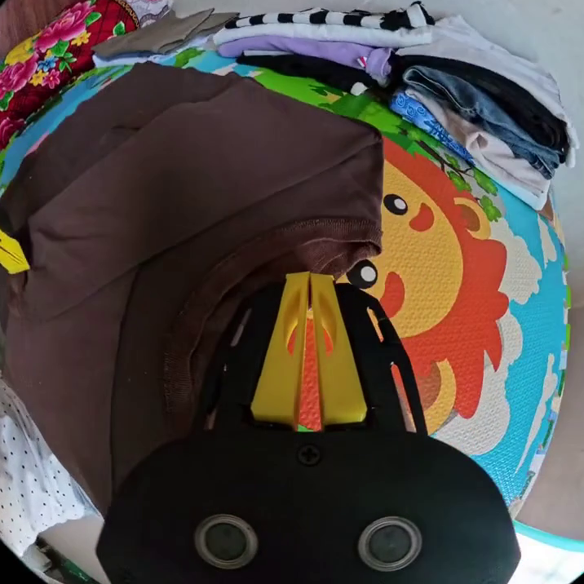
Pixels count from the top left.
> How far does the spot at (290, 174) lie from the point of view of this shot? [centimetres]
Depth: 22.0 cm.
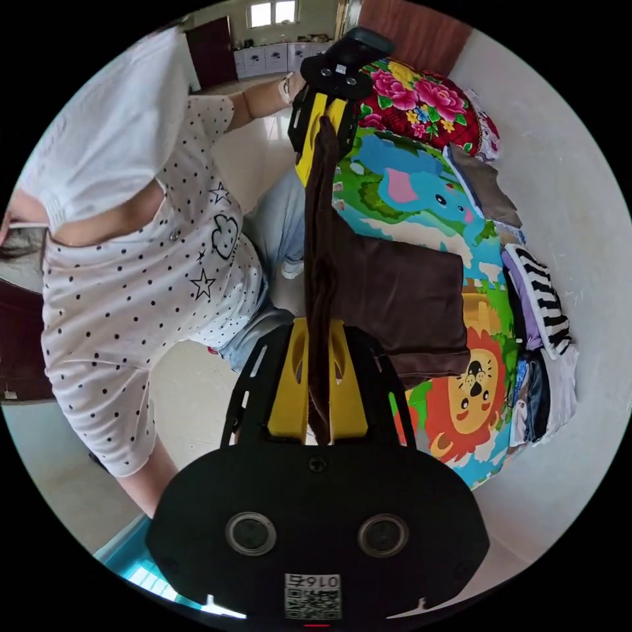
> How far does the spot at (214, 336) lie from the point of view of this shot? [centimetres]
Depth: 44.4 cm.
